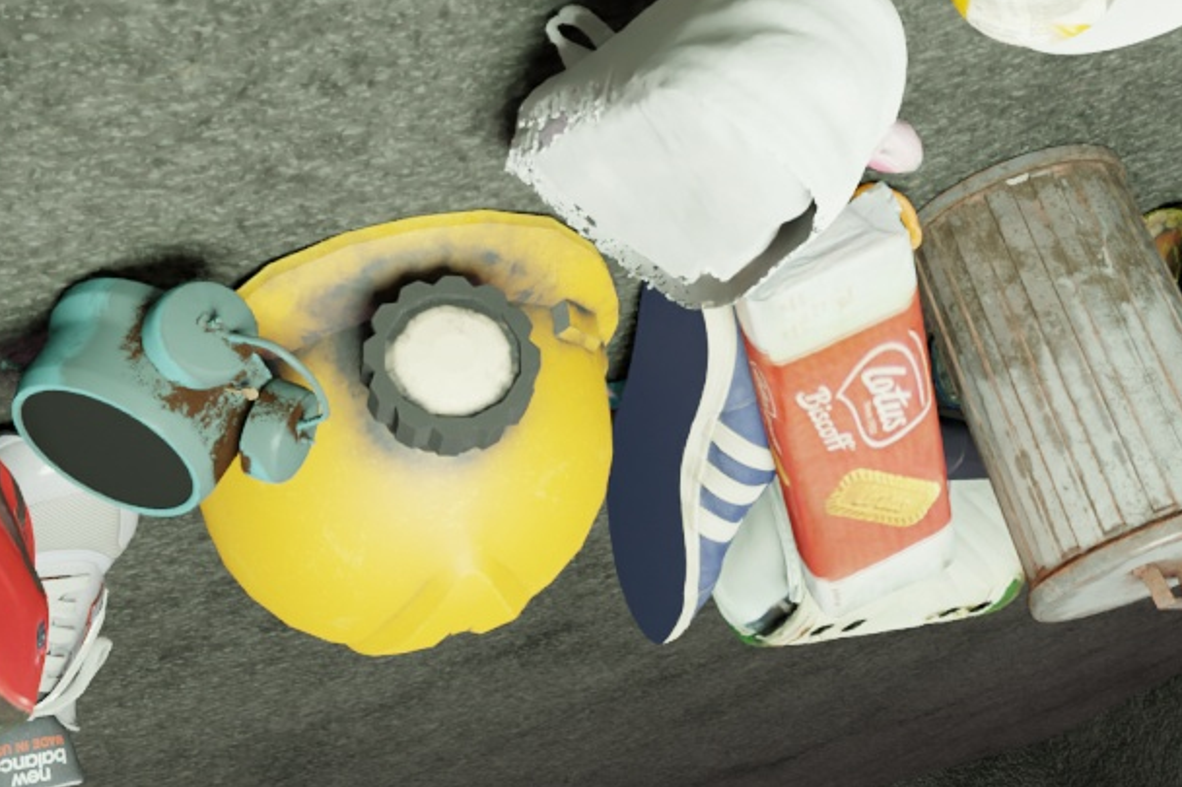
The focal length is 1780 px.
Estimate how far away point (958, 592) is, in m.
1.01
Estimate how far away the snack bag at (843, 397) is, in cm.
79.8
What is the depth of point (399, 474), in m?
0.71
